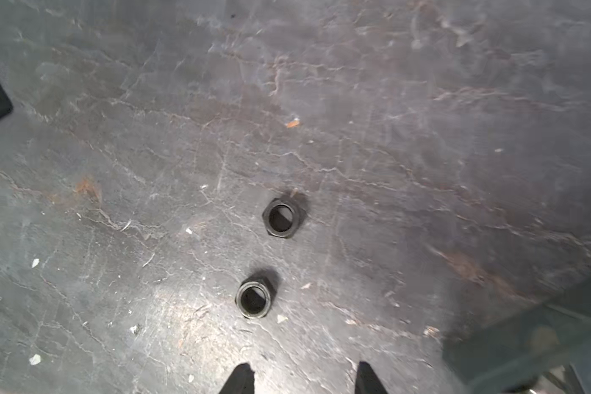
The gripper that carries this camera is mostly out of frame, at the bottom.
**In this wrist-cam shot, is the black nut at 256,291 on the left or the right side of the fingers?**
Left.

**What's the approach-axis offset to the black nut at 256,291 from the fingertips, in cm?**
7.4 cm.

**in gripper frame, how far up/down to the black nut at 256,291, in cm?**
Down: 2.2 cm.

